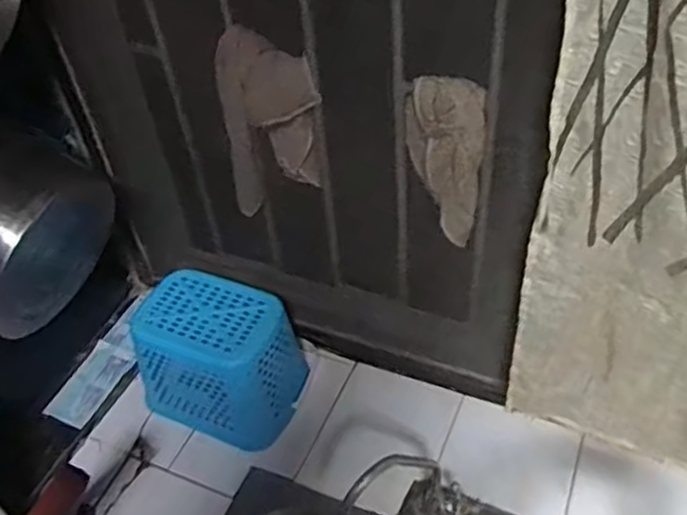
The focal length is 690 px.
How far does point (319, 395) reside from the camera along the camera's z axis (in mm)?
880

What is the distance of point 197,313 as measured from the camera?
80.5cm

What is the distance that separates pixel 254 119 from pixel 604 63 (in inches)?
17.41

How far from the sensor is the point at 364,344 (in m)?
0.909

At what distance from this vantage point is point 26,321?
70.3 centimetres

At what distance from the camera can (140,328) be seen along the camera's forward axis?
79.7 centimetres

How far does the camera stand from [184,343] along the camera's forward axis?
787mm

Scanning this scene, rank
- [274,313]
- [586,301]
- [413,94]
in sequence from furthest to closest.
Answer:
[274,313], [413,94], [586,301]

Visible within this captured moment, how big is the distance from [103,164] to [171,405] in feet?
1.000

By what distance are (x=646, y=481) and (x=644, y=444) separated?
68 mm

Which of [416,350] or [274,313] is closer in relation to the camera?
[274,313]

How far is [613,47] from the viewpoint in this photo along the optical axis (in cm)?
46.8

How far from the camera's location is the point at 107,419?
2.878ft

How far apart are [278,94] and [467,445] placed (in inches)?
18.39

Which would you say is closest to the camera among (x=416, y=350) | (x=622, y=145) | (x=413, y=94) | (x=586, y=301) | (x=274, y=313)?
(x=622, y=145)

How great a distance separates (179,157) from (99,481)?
0.424m

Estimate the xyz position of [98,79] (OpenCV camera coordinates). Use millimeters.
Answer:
(-300, -218, 845)

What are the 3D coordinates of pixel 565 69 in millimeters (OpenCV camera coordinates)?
(155, -131, 481)

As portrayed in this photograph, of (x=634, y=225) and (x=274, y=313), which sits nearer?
(x=634, y=225)

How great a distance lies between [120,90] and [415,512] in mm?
617

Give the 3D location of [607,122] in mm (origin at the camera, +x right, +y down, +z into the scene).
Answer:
(193, -99, 505)

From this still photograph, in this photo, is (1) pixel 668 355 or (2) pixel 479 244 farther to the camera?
(2) pixel 479 244

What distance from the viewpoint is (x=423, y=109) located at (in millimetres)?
732
